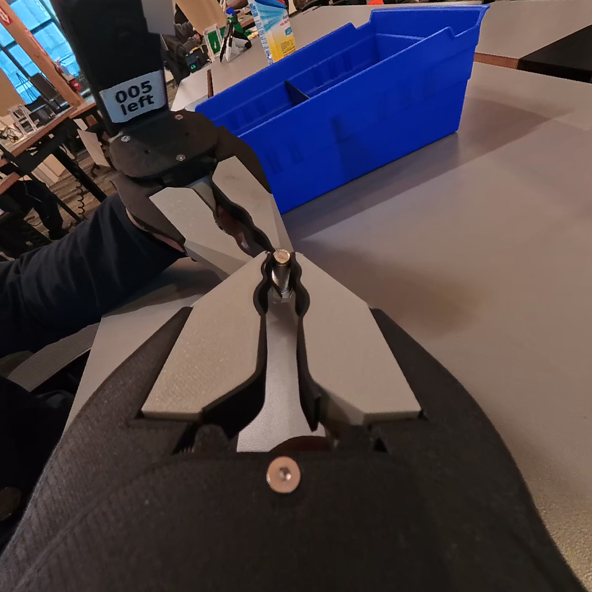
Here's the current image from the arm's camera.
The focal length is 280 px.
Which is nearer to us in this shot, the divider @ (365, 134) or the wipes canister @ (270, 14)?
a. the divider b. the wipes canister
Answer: a
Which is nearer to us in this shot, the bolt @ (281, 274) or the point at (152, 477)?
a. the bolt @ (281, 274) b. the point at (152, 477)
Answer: b
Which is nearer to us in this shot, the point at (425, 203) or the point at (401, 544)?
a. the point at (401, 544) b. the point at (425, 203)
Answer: a
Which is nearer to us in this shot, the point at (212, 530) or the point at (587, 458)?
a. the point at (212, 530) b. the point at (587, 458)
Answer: a
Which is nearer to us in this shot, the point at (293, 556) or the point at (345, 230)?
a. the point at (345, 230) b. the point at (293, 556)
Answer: b
